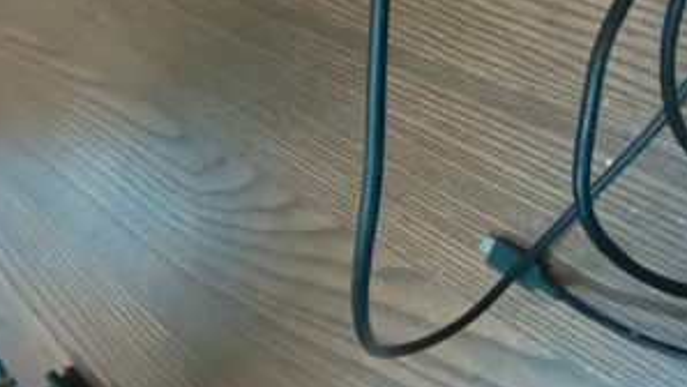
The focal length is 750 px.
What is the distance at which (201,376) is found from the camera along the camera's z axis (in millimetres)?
450

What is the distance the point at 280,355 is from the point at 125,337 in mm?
145

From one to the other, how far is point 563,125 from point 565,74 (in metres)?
0.02

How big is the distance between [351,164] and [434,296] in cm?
7.5

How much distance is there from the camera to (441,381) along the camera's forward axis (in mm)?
340

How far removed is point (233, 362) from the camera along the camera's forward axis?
43.0 centimetres

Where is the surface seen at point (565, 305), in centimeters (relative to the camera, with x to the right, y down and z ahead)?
(8.7, 4.3, 29.9)

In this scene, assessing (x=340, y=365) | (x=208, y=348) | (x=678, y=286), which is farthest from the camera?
(x=208, y=348)

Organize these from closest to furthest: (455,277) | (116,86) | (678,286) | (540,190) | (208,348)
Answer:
(678,286)
(540,190)
(455,277)
(208,348)
(116,86)

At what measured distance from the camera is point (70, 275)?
542mm

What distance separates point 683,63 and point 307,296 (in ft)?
0.69

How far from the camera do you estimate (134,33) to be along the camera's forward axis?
1.563 ft

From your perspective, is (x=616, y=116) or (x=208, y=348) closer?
(x=616, y=116)

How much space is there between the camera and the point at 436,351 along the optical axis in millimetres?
341

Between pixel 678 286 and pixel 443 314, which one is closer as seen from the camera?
pixel 678 286

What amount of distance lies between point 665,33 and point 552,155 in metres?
0.09

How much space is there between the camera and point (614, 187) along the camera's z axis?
0.28 meters

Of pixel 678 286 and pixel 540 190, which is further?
pixel 540 190

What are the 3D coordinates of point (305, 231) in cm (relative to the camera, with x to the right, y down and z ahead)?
(-2.0, 1.9, 38.8)

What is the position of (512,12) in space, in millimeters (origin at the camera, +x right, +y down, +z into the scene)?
(70, -75, 306)

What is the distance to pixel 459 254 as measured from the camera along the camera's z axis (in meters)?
0.33

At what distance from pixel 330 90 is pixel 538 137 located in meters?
0.11

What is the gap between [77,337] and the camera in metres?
0.54
